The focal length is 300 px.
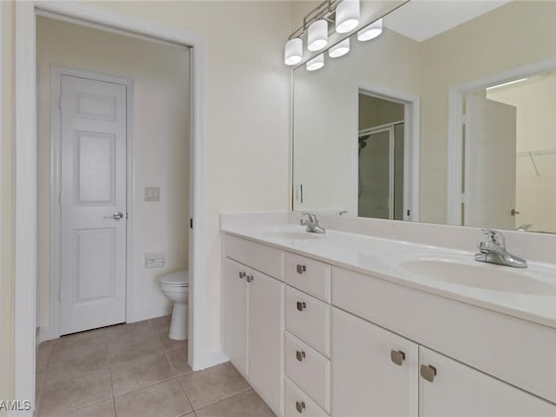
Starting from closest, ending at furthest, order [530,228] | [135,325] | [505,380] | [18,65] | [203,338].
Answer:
[505,380] < [530,228] < [18,65] < [203,338] < [135,325]

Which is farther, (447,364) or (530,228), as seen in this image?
(530,228)

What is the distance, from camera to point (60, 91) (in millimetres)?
2118

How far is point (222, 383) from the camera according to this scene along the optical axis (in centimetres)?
163

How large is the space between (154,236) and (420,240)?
6.67 ft

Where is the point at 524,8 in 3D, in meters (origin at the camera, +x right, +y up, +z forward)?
(0.87, 0.70, 1.05)

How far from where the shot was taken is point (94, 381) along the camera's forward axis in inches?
64.2

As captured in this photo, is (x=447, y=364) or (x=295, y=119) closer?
(x=447, y=364)

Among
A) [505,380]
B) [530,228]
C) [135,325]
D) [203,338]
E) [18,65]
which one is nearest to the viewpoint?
[505,380]

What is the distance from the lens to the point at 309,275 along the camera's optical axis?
1.12 m

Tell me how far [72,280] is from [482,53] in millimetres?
2784

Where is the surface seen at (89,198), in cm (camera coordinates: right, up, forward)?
(-143, 7, 224)

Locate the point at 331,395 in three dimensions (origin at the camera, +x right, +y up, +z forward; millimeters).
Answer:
(185, -643, 1024)

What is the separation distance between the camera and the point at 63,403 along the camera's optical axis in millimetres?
1451

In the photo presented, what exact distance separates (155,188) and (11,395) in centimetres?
155

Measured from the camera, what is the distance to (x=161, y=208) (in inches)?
98.9

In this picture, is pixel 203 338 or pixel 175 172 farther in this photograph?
pixel 175 172

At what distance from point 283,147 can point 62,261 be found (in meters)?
1.81

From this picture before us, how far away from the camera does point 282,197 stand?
82.8 inches

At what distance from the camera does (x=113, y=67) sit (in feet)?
7.60

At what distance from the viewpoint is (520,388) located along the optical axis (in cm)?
59

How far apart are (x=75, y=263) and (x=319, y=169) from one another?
1.92 metres

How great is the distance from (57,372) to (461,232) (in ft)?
7.34
